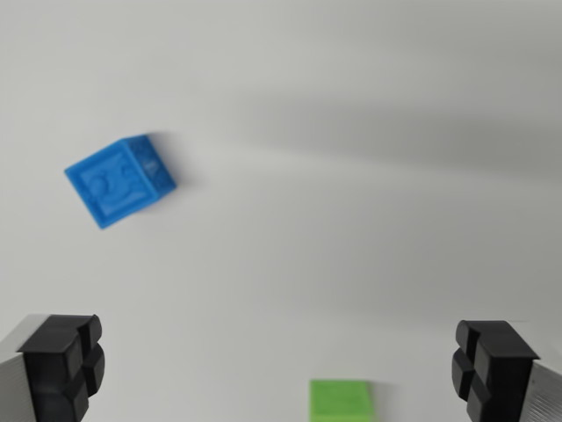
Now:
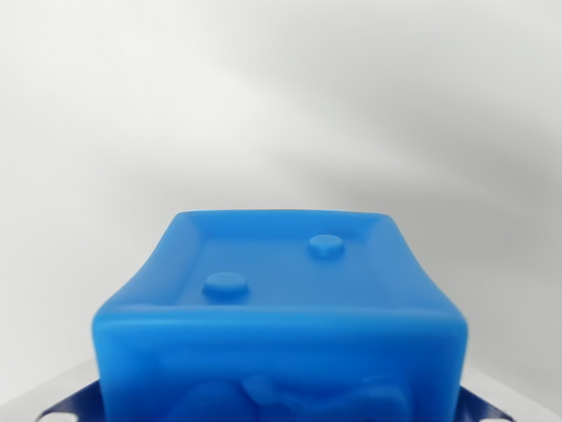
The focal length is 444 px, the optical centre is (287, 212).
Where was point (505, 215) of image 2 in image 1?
[335, 244]
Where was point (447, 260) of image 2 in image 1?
[316, 275]
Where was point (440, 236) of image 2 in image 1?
[307, 264]
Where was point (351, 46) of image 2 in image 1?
[226, 192]
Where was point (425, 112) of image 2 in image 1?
[273, 209]
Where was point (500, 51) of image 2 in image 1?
[295, 171]
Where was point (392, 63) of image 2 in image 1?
[248, 193]
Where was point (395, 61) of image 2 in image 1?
[249, 192]
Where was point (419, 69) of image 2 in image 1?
[262, 192]
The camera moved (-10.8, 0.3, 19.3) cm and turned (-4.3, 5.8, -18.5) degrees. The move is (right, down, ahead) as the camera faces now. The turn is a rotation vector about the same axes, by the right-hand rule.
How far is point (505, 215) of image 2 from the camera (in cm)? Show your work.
Same point in image 1: (335, 244)
Lens distortion: small
With the camera's turn undone = (335, 244) rotated by (4.3, -5.8, 18.5) degrees = (283, 217)
Shift in x = 283 - 505 = -222 px
Pixels from centre = 283 - 287 = -4 px
Depth = (focal length · move right - pixels from centre · move ahead) / shift = (444 · (-10.8) - (-4) · 19.3) / (-222) = (-4795.2 - (-77.2)) / (-222) = -4718 / (-222) = 21.3 cm
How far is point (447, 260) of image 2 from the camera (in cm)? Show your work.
Same point in image 1: (316, 275)
Lens distortion: small
With the camera's turn undone = (316, 275) rotated by (4.3, -5.8, 18.5) degrees = (256, 241)
Shift in x = 256 - 447 = -191 px
Pixels from centre = 256 - 287 = -31 px
Depth = (focal length · move right - pixels from centre · move ahead) / shift = (444 · (-10.8) - (-31) · 19.3) / (-191) = (-4795.2 - (-598.3)) / (-191) = -4196.9 / (-191) = 22.0 cm
